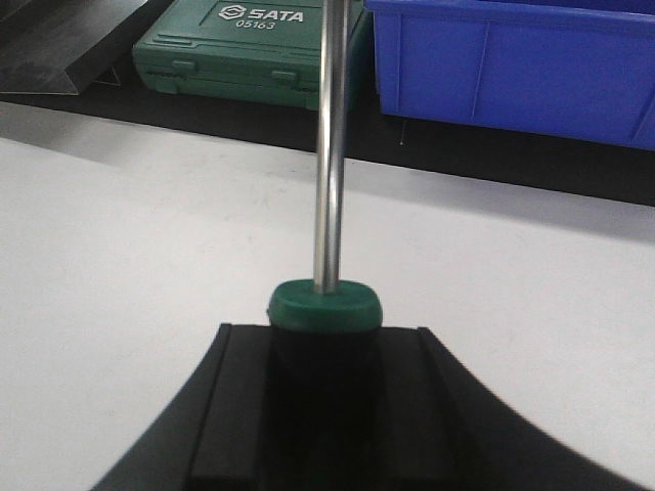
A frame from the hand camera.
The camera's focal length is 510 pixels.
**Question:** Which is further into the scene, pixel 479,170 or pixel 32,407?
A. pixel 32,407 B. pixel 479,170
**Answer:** B. pixel 479,170

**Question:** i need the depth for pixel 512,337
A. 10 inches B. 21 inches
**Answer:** B. 21 inches

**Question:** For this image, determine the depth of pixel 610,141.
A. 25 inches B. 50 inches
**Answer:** A. 25 inches

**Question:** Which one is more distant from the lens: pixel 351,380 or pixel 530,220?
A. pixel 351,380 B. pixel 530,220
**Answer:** B. pixel 530,220

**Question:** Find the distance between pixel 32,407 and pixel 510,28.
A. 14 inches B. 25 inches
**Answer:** B. 25 inches

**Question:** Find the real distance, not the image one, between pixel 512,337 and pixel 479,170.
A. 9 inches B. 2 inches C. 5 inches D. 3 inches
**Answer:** A. 9 inches

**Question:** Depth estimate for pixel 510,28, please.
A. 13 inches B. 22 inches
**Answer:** B. 22 inches

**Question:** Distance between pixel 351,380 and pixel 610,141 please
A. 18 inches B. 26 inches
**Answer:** B. 26 inches

